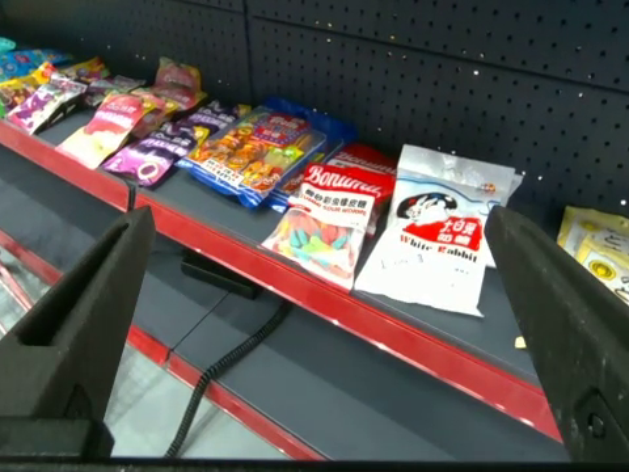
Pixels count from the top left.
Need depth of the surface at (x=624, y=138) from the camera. Roughly 0.547 metres
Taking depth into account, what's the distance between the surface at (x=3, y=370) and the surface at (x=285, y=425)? Roughly 0.804 metres
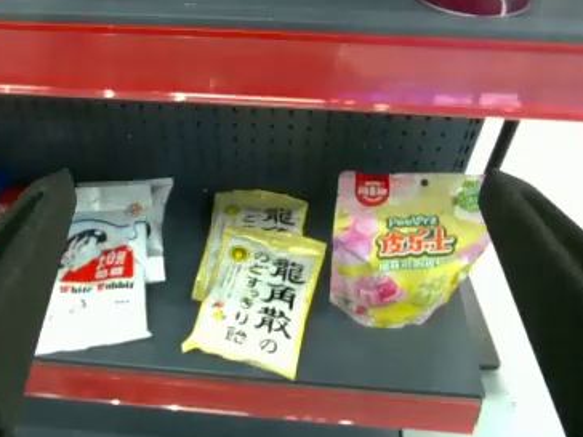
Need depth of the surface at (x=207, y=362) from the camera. Roughly 0.597 metres
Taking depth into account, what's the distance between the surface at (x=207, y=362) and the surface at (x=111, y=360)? Roughly 0.110 metres
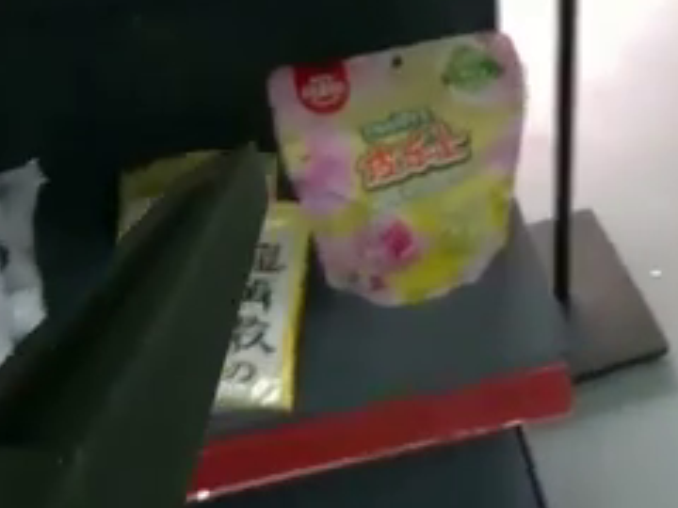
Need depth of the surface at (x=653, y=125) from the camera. Roughly 1.528 metres
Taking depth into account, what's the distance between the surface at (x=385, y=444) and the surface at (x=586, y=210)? Roughly 0.810 metres
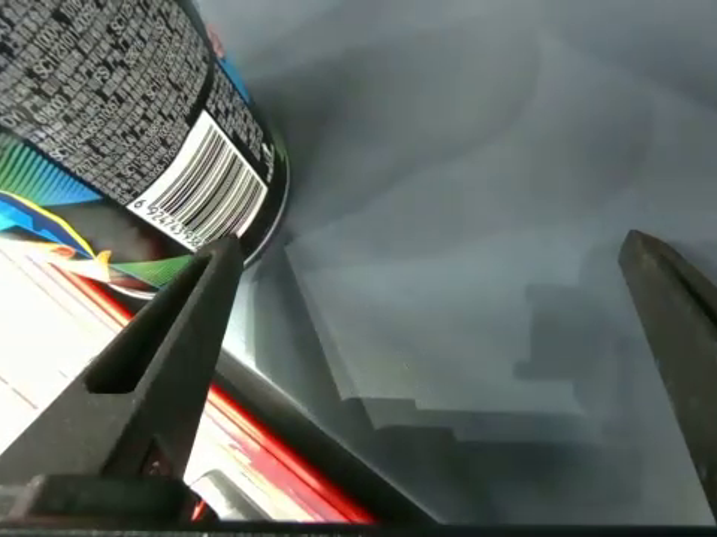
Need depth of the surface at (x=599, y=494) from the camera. Roughly 0.106 metres
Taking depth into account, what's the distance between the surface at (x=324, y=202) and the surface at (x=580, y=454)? Roughly 0.092 metres
